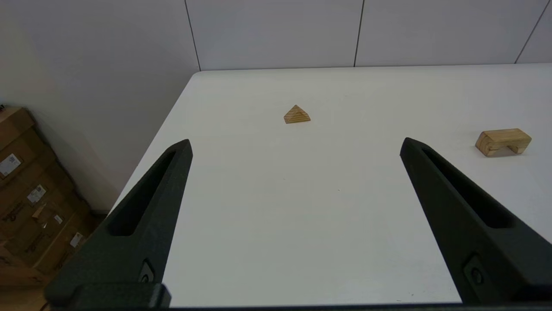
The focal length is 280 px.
- Depth-wise, the spot at column 267, row 168 or the spot at column 144, row 68: which comes first? Return JSON.
- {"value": "spot at column 267, row 168"}
- From where this photo was taken, how far away is the spot at column 192, row 234 in centimetres? Return JSON.
- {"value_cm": 34.1}
- How far is the spot at column 192, row 234 to the spot at column 267, row 168 in centimetres? Return JSON.
- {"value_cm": 14.9}
- Find the depth of the spot at column 450, row 119. Give it in centimetres. Return JSON.
- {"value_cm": 52.0}
- Which of these two is further from the camera: the spot at column 478, row 299, the spot at column 56, row 228? Return JSON.
- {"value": "spot at column 56, row 228"}
- From the camera, how far is the spot at column 102, row 95 in centimetres? Return JSON.
- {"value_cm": 79.0}
